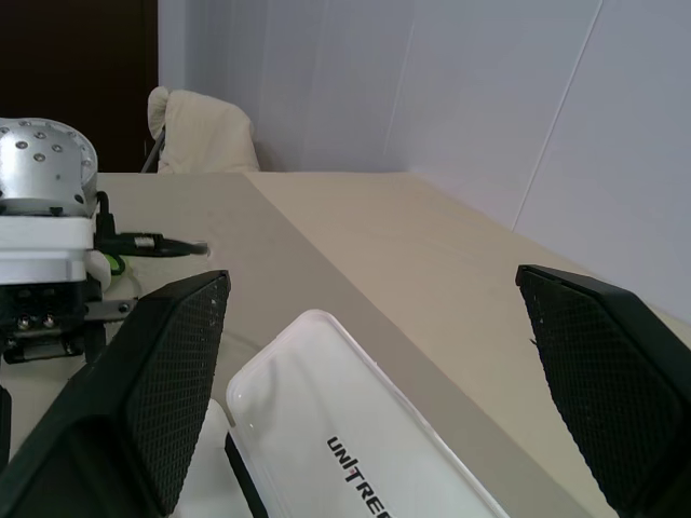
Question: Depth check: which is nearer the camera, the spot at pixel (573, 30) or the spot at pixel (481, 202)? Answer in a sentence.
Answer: Comparing how far the spot at pixel (573, 30) and the spot at pixel (481, 202) are from the camera, the nearer is the spot at pixel (573, 30).

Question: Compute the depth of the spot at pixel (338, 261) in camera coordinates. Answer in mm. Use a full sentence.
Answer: The distance from the camera to the spot at pixel (338, 261) comes out to 518 mm.

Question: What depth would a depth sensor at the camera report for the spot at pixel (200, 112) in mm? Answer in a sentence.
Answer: The estimated depth of the spot at pixel (200, 112) from the camera is 1149 mm.

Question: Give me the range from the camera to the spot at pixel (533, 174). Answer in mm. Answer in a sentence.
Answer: The z-distance from the camera to the spot at pixel (533, 174) is 677 mm.

